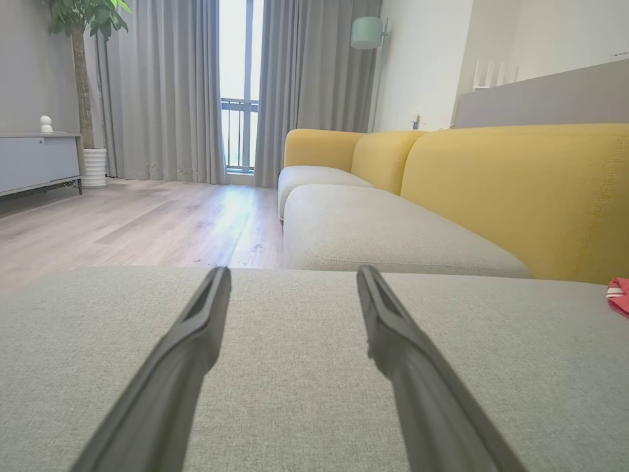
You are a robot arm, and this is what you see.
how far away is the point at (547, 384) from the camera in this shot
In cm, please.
28.8cm
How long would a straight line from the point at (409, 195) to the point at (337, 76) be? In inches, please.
95.7in
